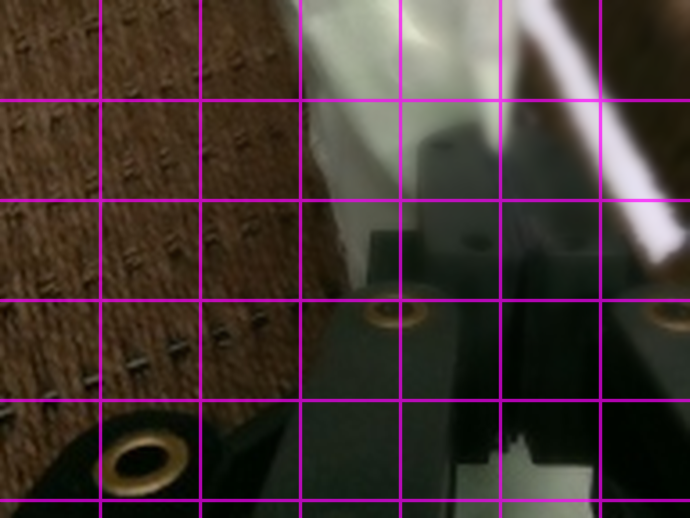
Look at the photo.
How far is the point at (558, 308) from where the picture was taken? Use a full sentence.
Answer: From the viewpoint of this photo, the point at (558, 308) is 3.3 inches away.
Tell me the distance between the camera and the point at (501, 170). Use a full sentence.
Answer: From the lens, the point at (501, 170) is about 4.1 inches away.
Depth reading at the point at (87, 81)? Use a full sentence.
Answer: From where the picture was taken, the point at (87, 81) is about 9.3 inches away.
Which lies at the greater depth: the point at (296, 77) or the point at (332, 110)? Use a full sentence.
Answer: Of the point at (296, 77) and the point at (332, 110), the one with the larger depth is the point at (296, 77).
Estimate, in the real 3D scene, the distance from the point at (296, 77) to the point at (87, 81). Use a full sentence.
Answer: In the real scene, the point at (296, 77) and the point at (87, 81) are separated by 2.4 inches, point to point.
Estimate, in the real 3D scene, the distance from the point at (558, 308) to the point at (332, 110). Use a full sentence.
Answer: The distance from the point at (558, 308) to the point at (332, 110) is 2.8 inches.
